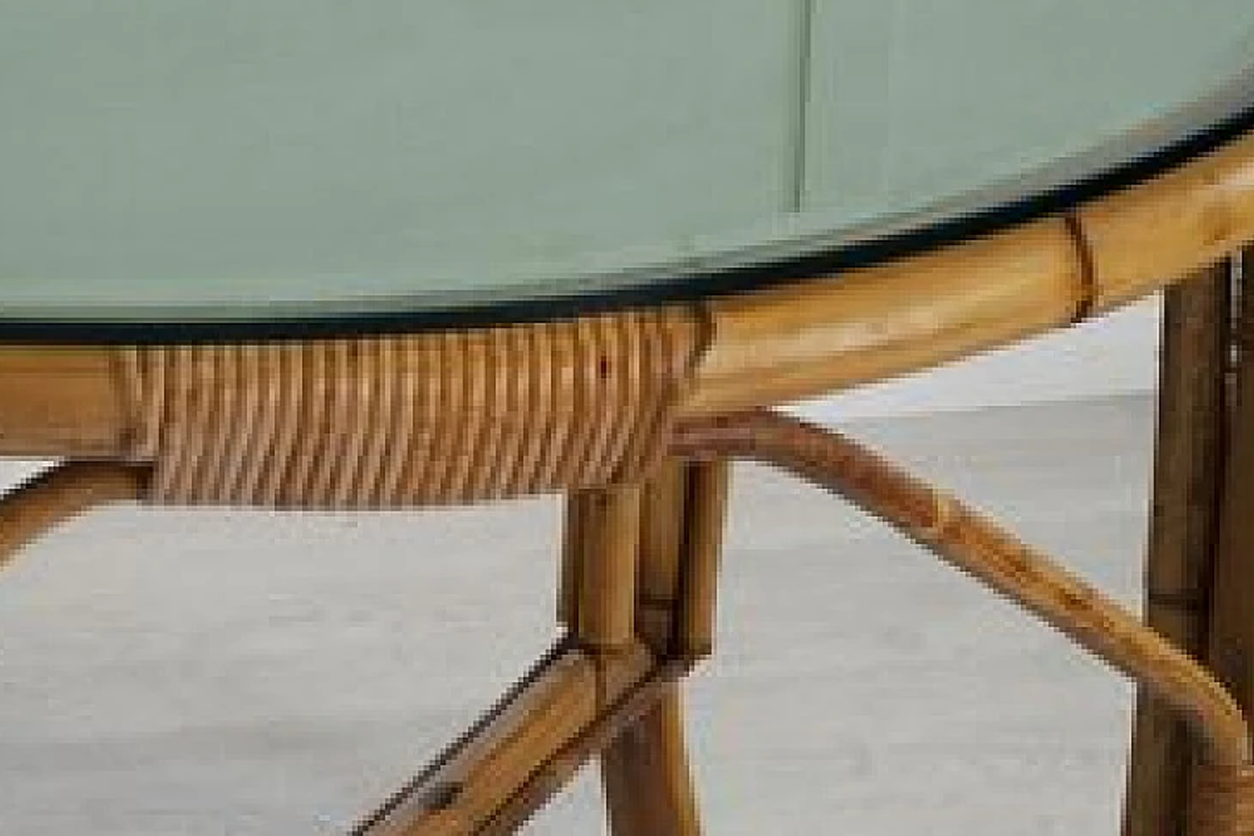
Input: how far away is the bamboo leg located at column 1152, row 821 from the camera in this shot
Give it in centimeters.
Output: 312.5
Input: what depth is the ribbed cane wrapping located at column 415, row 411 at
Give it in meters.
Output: 2.585
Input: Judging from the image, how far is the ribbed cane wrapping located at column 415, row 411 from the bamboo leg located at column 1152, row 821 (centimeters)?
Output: 64.6
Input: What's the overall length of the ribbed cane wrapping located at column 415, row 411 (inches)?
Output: 7.6
